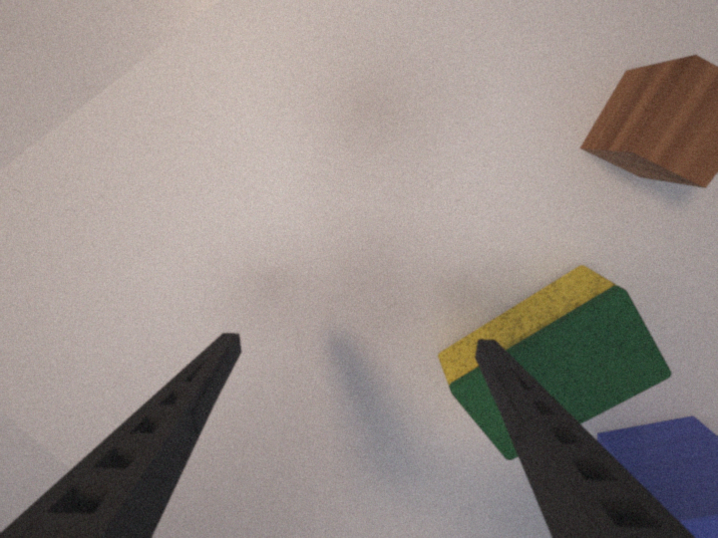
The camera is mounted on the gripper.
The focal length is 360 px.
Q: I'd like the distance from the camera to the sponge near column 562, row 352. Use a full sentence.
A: The camera is separated from the sponge near column 562, row 352 by 16.5cm.
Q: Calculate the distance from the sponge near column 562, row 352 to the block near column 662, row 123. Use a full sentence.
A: As the crow flies, the sponge near column 562, row 352 to the block near column 662, row 123 is 9.8cm.
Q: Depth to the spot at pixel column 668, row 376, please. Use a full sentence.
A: From the viewpoint of this photo, the spot at pixel column 668, row 376 is 17.0cm away.
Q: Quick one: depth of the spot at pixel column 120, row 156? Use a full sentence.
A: The spot at pixel column 120, row 156 lies at roughly 16.5cm from the camera.
